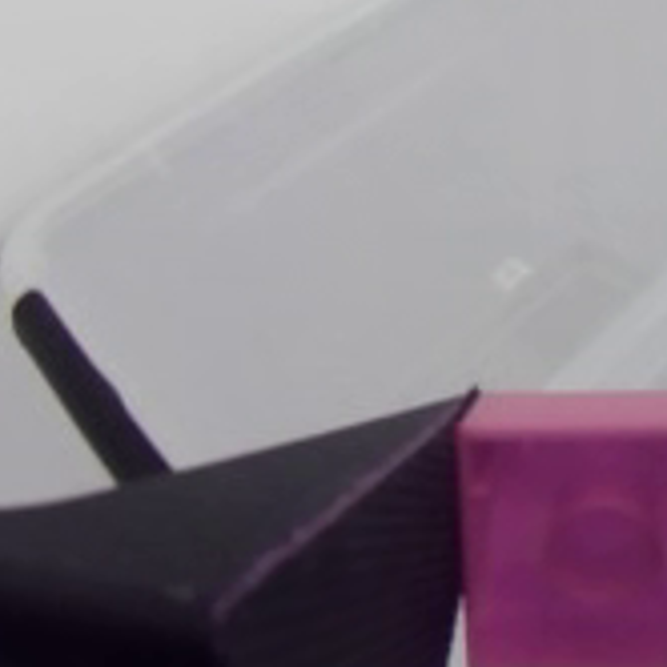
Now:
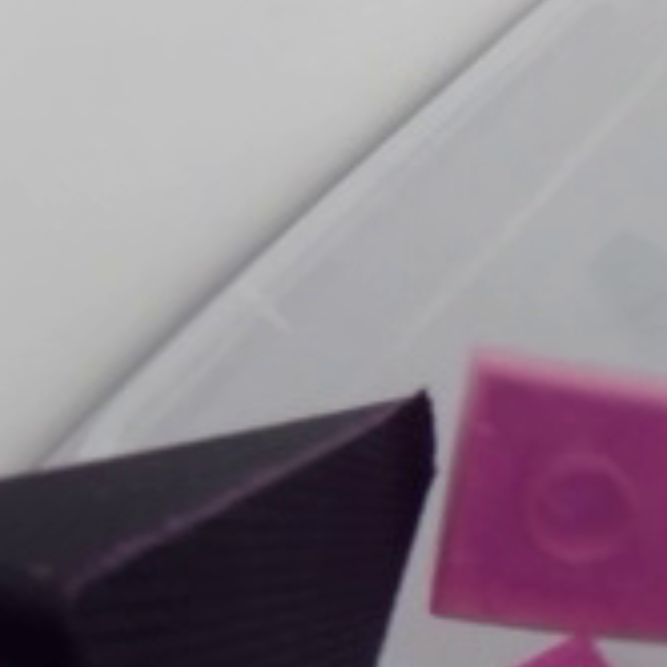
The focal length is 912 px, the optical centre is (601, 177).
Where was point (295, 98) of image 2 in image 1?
[233, 17]
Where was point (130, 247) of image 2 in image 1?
[75, 114]
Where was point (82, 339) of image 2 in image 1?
[22, 183]
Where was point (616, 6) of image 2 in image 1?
out of view
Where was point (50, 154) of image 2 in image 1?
[25, 27]
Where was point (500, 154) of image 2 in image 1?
[339, 86]
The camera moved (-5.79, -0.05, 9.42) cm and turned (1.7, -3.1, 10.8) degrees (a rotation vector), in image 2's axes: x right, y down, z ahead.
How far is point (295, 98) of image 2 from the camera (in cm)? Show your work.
Same point in image 1: (233, 17)
Lens distortion: too large to triangulate
Depth by eye ≈ 50.6 cm
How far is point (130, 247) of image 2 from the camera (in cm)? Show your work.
Same point in image 1: (75, 114)
Lens distortion: too large to triangulate
Depth by eye ≈ 44.0 cm
